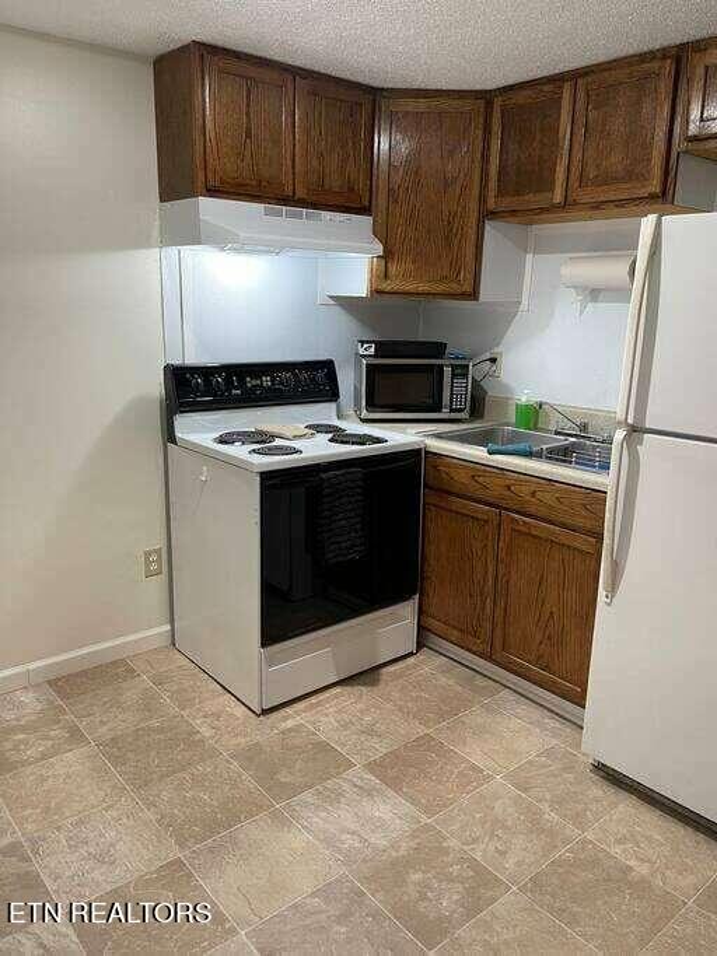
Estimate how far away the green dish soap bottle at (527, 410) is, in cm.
313.9
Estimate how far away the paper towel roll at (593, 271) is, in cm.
274.6
